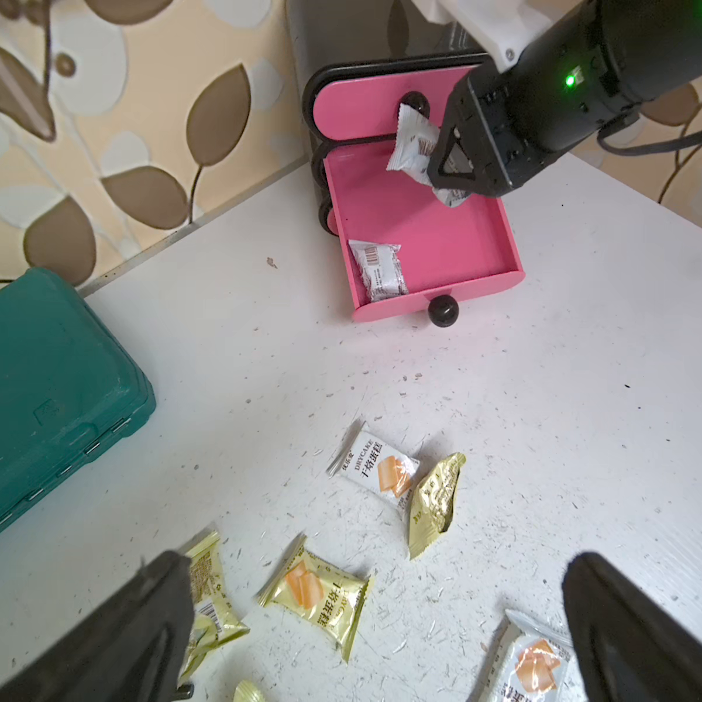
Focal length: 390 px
The gap from the gripper tips to the white packet near column 377, row 466 is around 24.7 centimeters.
